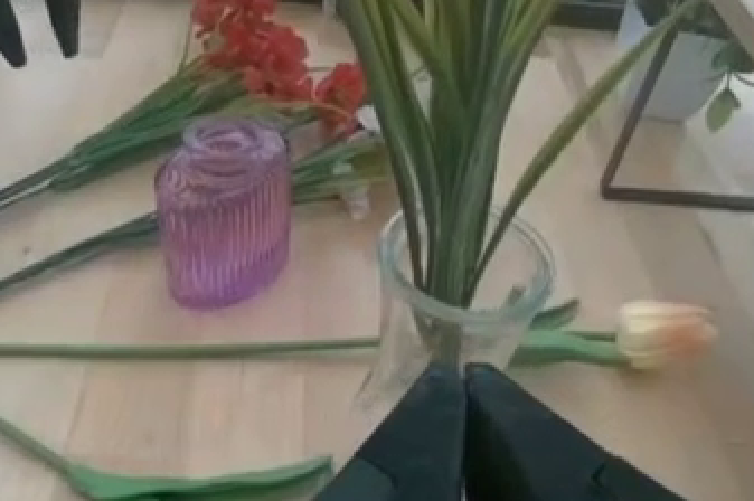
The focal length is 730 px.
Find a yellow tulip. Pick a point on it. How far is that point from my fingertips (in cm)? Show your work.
Where the fingertips would meet: at (456, 405), depth ~ 10.9 cm
Yellow tulip: at (665, 334), depth ~ 33.3 cm
Ahead = object depth - fingertip depth = 33.3 - 10.9 = 22.4 cm
Right of the fingertips ~ 11.8 cm
Down from the fingertips ~ 0.6 cm
Total distance = sqrt(ahead**2 + right**2 + down**2) = sqrt(22.4**2 + 11.8**2 + 0.6**2) = 25.3 cm
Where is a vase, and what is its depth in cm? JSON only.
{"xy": [222, 177], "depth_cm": 30.8}
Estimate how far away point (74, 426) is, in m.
0.292
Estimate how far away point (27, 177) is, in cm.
38.3
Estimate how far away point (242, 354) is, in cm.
32.7
